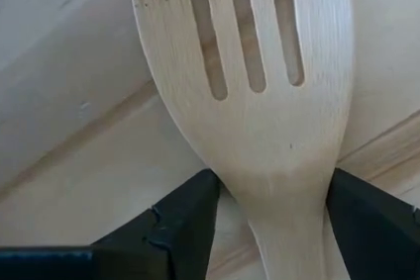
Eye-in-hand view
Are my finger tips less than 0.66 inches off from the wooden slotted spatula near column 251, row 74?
no
